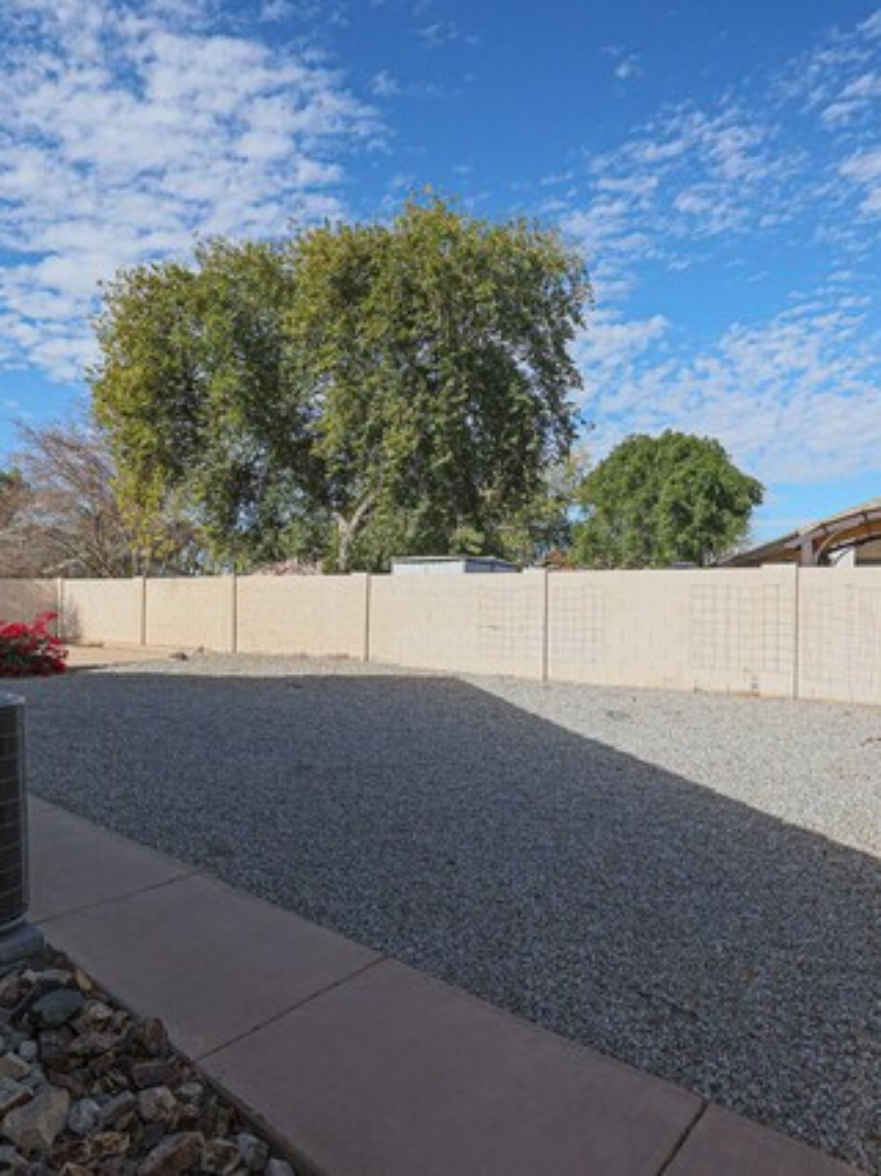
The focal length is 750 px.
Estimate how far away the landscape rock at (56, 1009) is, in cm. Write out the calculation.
Edges: (34, 1024), (80, 992)
Real size ≈ 16.2 cm
Apparent size = √((80 − 34)² + (1024 − 992)²) = 56 px
Depth = focal length × real size ÷ apparent size = 750 × 16.2 ÷ 56 = 217.0 cm
